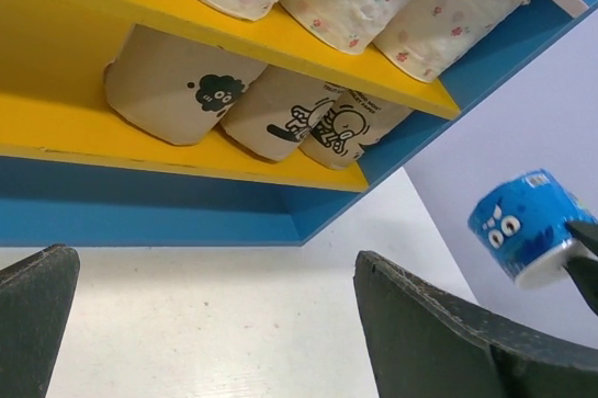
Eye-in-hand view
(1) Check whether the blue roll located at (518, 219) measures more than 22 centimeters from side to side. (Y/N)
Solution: N
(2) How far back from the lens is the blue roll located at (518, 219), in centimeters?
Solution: 53.7
